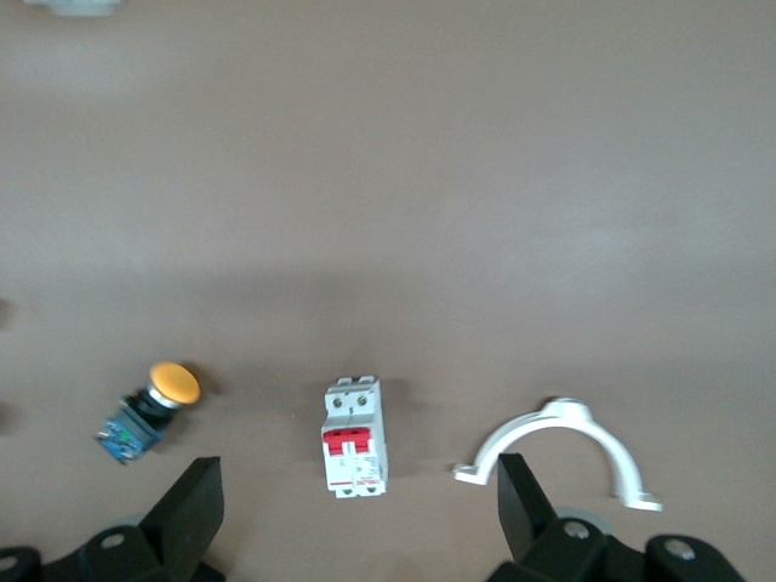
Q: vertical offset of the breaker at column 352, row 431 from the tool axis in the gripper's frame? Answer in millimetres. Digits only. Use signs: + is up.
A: -47
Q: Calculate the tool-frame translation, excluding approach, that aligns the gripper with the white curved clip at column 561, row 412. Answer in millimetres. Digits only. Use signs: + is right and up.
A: [141, -52]
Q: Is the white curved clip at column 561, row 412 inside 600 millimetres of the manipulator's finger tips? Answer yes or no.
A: Yes
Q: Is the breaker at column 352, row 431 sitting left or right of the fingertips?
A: left
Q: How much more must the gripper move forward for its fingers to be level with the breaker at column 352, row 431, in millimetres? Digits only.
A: 139
